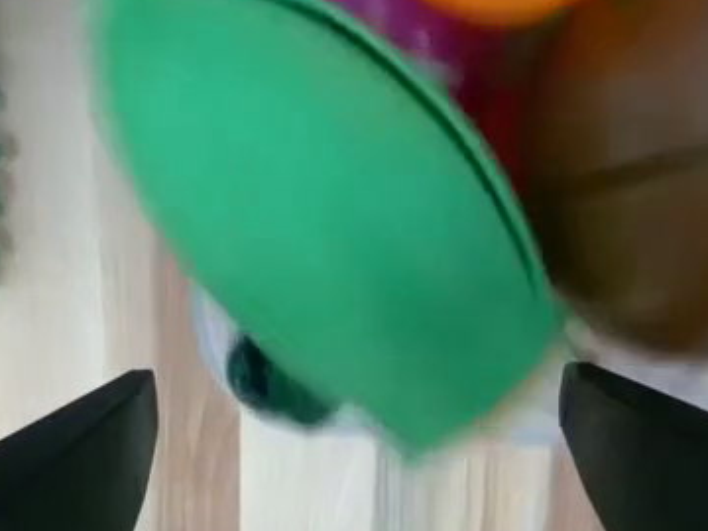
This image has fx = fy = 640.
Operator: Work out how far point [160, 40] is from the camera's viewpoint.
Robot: The depth is 3.5 in.
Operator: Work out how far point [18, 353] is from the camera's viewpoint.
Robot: The depth is 7.8 in.
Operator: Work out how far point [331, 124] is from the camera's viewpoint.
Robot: The depth is 3.4 in.
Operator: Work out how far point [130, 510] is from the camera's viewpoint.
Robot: The depth is 3.6 in.
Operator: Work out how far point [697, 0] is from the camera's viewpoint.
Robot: The depth is 3.7 in.
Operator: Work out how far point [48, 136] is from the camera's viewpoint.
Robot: The depth is 7.1 in.
